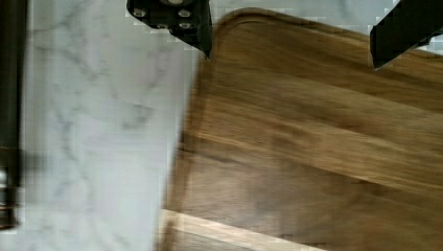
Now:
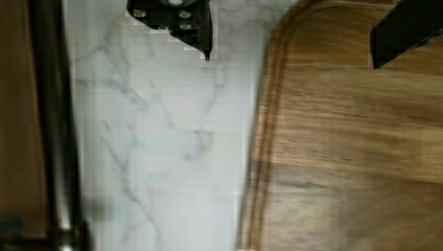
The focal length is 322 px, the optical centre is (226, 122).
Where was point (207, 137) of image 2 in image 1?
[145, 111]
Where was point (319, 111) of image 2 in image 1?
[241, 100]
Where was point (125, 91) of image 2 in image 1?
[78, 62]
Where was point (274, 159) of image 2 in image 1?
[200, 134]
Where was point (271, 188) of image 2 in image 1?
[196, 159]
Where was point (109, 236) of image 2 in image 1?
[41, 188]
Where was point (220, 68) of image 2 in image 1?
[164, 55]
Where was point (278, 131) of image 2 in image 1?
[205, 111]
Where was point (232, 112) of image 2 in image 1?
[170, 93]
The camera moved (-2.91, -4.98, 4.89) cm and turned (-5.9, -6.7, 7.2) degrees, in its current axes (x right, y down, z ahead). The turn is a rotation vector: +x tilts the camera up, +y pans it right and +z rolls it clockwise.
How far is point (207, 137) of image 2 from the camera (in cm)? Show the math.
Match in image 1: (145, 111)
Lens distortion: small
With the camera's turn undone = (145, 111) rotated by (5.9, 6.7, -7.2) degrees = (181, 86)
Parallax in y = 86 - 137 = -51 px
Pixels from centre = 86 - 122 = -36 px
Depth = (focal length × move down - pixels from centre × move ahead) / parallax = (322 × (-4.98) - (-36) × 4.89) / (-51) = (-1603.56 - (-176.04)) / (-51) = -1427.52 / (-51) = 28.0 cm
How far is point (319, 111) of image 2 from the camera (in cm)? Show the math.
Match in image 1: (241, 100)
Lens distortion: small
With the camera's turn undone = (241, 100) rotated by (5.9, 6.7, -7.2) degrees = (274, 62)
Parallax in y = 62 - 111 = -49 px
Pixels from centre = 62 - 122 = -60 px
Depth = (focal length × move down - pixels from centre × move ahead) / parallax = (322 × (-4.98) - (-60) × 4.89) / (-49) = (-1603.56 - (-293.4)) / (-49) = -1310.16 / (-49) = 26.7 cm
